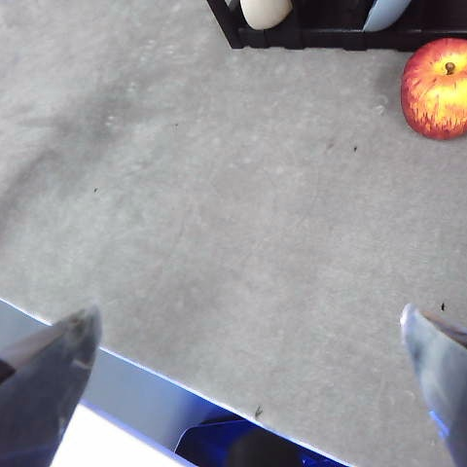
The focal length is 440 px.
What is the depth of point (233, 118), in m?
0.493
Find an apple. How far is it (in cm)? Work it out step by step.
Position in the image: (447, 88)
Opposite edges: (447, 38), (447, 138)
Size in the image = 138 - 38 = 100 px
True size: about 7.9 cm
Distance from the camera = focal length * true size / size in the image = 440 * 7.9 / 100 = 34.8 cm
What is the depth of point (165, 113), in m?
0.538
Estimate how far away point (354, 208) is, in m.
0.394
